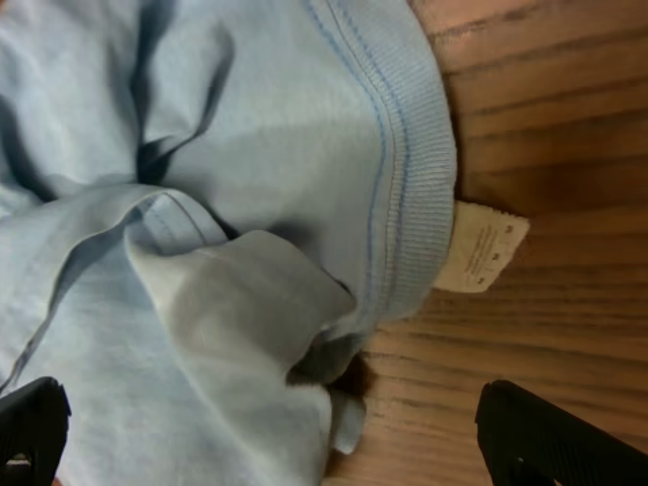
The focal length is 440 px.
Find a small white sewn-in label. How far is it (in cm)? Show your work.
Position in the image: (479, 251)
Edge pixels: (472, 292), (494, 208)
Size in pixels = √((494 − 472)² + (292 − 208)²) = 87 px
Physical size ≈ 2.7 cm
Depth = focal length × physical size ÷ size in pixels = 440 × 2.7 ÷ 87 = 13.7 cm
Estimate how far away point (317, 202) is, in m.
0.151
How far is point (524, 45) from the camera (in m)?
0.115
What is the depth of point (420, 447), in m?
0.166
